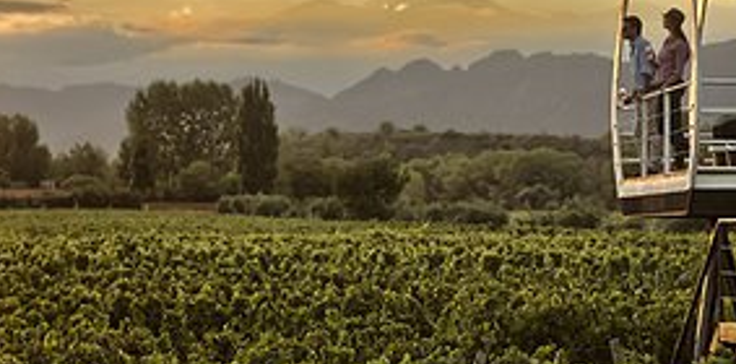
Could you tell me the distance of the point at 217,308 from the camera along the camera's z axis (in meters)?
31.0

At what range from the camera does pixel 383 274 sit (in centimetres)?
4052

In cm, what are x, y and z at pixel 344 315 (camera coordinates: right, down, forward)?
(-35, 198, 3014)

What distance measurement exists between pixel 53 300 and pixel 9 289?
10.3 feet

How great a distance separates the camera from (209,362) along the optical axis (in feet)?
70.8

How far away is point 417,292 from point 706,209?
13.4 m

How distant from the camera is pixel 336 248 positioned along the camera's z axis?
54.5 m

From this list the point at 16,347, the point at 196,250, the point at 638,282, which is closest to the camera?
the point at 16,347

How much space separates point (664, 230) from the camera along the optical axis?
79.2m

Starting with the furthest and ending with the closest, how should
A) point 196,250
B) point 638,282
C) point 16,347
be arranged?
point 196,250 > point 638,282 > point 16,347

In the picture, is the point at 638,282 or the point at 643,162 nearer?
the point at 643,162

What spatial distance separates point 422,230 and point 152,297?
156 feet

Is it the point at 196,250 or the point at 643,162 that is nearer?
the point at 643,162

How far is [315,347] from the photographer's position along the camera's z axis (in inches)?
872

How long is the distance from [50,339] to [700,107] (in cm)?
729

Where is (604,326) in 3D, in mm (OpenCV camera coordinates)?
(3488, 2127, 30003)

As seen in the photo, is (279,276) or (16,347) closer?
(16,347)

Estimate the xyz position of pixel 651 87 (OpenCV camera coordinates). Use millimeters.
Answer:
(3243, -1086, 23272)

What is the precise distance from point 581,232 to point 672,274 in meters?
33.4

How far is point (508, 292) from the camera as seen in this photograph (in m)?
34.2

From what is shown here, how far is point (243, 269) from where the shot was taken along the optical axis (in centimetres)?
4297

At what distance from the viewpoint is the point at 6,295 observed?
3508 centimetres

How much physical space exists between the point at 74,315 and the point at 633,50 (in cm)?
922
